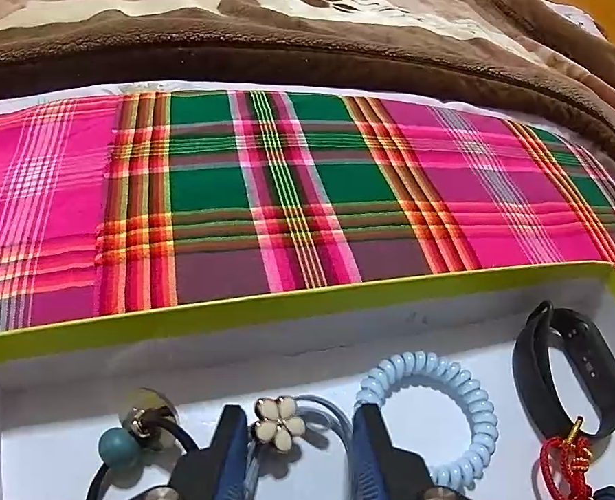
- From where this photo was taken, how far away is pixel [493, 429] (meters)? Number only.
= 0.134
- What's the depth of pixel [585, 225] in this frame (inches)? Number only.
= 9.8
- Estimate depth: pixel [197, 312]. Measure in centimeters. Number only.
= 11.9
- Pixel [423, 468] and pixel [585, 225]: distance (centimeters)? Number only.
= 24.3
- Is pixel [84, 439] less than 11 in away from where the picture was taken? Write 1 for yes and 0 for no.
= 1
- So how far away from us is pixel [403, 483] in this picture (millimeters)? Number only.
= 79
